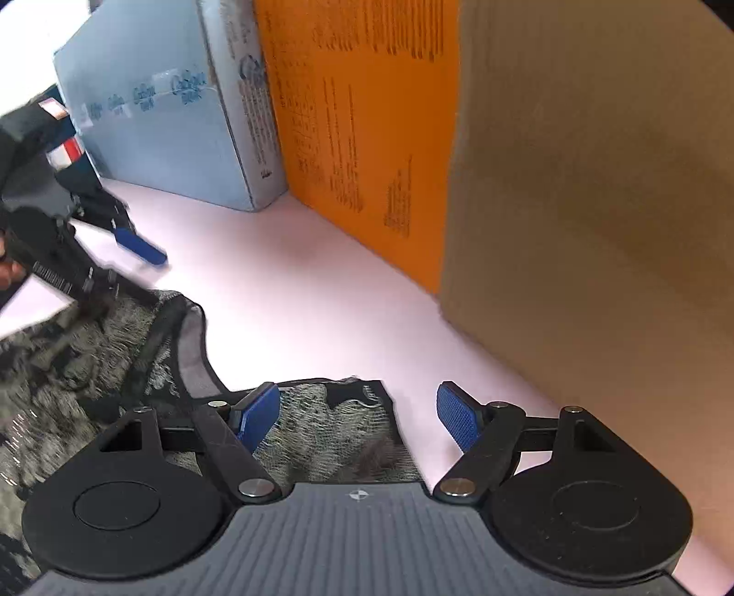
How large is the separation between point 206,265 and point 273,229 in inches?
2.57

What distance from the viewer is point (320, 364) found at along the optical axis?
7.90 inches

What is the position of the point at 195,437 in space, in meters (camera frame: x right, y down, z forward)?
(-0.044, 0.035, 0.079)

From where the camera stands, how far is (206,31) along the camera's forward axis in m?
0.17

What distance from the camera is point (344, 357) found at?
201 millimetres

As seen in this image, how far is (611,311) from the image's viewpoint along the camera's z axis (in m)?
0.11

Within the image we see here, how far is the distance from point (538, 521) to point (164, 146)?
0.40 metres

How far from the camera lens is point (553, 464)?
0.06m

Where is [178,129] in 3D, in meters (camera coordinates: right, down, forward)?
(-0.171, -0.166, 0.259)

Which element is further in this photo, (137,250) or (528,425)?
(137,250)

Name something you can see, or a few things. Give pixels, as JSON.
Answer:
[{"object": "garment", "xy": [106, 349]}]

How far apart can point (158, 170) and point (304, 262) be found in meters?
0.25

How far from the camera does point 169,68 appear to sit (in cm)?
20.2

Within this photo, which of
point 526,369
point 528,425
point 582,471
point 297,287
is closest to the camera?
point 582,471

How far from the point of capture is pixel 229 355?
8.33 inches

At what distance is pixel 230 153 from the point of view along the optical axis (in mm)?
255

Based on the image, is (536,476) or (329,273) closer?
(536,476)

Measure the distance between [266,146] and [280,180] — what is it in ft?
0.13
